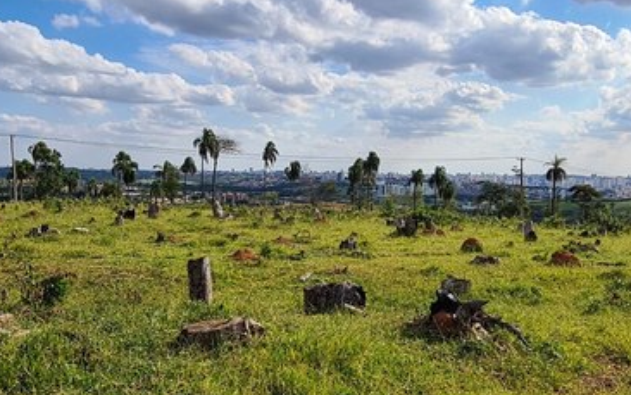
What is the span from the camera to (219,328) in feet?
29.6

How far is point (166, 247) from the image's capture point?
22791 millimetres

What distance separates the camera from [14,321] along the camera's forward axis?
9357 mm

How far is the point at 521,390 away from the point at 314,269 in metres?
10.5

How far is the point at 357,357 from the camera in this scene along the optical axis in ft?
28.1

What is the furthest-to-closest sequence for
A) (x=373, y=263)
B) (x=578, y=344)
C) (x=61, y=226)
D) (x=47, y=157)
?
1. (x=47, y=157)
2. (x=61, y=226)
3. (x=373, y=263)
4. (x=578, y=344)

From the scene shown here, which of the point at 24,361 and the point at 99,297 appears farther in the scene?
the point at 99,297

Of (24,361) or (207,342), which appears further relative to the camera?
(207,342)

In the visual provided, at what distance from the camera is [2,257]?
17585 millimetres

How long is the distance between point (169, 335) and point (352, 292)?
4949mm

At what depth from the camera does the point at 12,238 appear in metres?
22.7

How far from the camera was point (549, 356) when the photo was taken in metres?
9.64

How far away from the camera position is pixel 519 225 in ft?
147

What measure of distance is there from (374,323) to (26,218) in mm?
27490

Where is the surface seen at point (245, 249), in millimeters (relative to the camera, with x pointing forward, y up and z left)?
(23021, -1999, 2727)

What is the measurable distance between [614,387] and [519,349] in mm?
1503

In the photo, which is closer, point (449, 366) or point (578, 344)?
point (449, 366)

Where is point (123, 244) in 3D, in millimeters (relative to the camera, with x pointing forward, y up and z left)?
(23235, -1852, 7613)

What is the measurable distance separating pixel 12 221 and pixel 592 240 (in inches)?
1168

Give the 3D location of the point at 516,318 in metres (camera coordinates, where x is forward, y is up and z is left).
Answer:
(12.43, -2.41, -3.95)

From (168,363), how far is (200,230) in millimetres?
23303

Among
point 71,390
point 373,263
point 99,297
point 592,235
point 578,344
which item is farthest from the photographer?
point 592,235

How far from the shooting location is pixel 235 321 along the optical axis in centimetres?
927
